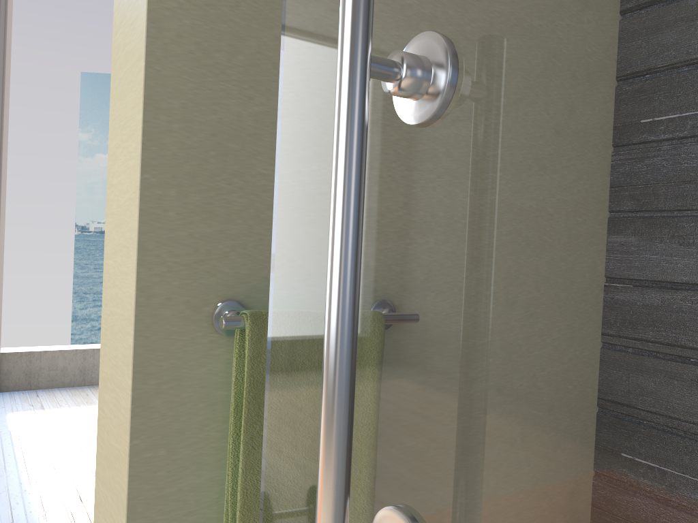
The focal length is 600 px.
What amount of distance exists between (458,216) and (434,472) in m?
0.12

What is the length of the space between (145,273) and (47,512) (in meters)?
2.03

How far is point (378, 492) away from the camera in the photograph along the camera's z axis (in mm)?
328

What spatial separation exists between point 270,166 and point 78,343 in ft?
116

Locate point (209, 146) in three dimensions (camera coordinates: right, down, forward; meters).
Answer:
(-0.17, -0.14, 0.74)

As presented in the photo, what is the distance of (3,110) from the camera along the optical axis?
3.79 m

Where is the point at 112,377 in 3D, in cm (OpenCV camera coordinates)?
(-31, 15, 79)

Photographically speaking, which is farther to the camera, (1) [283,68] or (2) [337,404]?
(1) [283,68]

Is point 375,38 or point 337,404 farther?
point 375,38

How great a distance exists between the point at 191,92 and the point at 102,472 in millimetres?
527

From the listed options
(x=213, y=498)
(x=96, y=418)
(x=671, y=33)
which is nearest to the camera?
(x=671, y=33)

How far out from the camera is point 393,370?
1.05 ft

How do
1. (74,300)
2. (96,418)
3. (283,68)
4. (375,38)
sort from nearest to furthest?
(375,38), (283,68), (96,418), (74,300)

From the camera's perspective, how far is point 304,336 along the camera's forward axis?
405 millimetres

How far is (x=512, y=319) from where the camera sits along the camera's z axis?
25 cm

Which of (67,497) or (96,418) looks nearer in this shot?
(67,497)

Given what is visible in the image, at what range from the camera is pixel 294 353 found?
42cm

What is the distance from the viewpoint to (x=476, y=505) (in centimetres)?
27

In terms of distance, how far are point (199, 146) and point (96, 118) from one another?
35270 millimetres

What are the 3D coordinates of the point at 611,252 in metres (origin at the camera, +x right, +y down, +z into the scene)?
(0.09, 0.00, 0.21)

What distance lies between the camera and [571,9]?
231 millimetres

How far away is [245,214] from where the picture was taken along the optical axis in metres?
0.77

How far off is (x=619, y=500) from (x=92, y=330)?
35.6 m
